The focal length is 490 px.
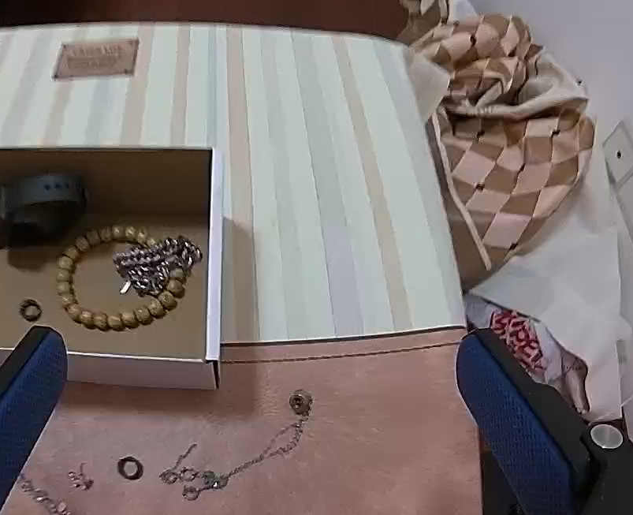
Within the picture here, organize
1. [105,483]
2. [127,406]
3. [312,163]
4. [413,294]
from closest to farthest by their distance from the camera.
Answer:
1. [105,483]
2. [127,406]
3. [413,294]
4. [312,163]

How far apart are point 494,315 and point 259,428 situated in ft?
1.631

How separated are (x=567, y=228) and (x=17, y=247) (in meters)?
0.738

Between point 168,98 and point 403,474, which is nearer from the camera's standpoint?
point 403,474

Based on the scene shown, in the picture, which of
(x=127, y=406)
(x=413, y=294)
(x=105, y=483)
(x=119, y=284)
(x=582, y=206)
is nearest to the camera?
(x=105, y=483)

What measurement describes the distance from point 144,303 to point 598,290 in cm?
63.5

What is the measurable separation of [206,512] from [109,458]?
6.1 centimetres

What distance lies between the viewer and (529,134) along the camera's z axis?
27.55 inches

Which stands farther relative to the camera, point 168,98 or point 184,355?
point 168,98

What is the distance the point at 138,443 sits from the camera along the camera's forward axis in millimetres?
247

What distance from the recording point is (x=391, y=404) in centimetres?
28.2

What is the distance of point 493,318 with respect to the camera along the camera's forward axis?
66.9 centimetres

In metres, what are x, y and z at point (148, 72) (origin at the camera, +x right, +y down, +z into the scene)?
(-0.140, -0.154, 0.371)

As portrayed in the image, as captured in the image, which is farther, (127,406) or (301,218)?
(301,218)

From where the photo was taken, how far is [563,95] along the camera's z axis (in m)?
0.657

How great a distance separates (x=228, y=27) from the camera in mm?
410

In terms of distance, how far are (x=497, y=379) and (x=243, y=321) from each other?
0.699ft

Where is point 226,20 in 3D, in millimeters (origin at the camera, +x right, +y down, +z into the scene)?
(-213, -577, 1080)

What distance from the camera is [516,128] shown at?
717 mm

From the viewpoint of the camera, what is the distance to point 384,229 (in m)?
0.337

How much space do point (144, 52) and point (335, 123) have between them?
18.1 cm

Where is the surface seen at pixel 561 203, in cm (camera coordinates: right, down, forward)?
(37.8, -7.2, 67.8)

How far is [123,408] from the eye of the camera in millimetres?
255
